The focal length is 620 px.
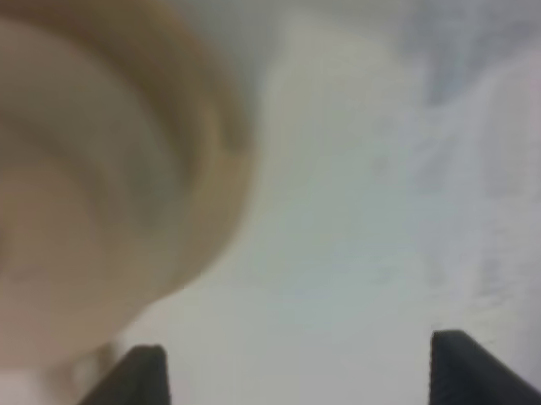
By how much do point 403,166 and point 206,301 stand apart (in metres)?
0.080

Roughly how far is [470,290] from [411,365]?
3.5cm

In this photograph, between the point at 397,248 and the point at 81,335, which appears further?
the point at 397,248

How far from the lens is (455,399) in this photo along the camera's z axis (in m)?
0.109

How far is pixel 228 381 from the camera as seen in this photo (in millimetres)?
223

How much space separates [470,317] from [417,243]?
0.113 ft

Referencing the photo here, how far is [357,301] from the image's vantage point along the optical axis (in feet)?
0.693

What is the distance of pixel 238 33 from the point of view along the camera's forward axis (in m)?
0.176

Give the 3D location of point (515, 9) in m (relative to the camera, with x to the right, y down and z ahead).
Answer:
(0.067, -0.053, 0.173)

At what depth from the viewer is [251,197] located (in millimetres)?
196

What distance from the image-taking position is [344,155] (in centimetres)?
19.1

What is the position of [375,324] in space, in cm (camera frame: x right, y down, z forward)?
(3.6, 4.2, 21.4)

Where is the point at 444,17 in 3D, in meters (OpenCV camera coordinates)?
(0.048, -0.051, 0.175)

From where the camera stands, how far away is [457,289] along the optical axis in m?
0.209

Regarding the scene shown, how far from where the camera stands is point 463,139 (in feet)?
0.618

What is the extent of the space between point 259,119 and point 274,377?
0.095 metres

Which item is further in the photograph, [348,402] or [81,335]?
[348,402]

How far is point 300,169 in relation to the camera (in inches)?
7.59

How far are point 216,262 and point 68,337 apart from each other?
0.216 feet
